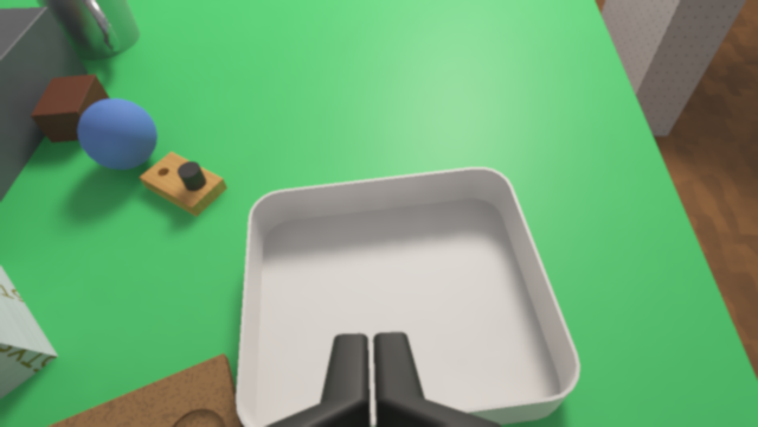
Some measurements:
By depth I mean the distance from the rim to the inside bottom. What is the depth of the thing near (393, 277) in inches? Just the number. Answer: 1.3
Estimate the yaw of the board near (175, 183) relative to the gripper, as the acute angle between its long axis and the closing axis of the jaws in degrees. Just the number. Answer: 35
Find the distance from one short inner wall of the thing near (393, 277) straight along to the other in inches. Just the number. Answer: 7.0
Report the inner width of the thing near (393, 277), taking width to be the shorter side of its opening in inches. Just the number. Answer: 6.2
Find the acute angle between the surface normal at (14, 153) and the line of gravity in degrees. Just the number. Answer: 90
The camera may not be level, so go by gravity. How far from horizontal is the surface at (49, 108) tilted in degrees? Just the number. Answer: 2
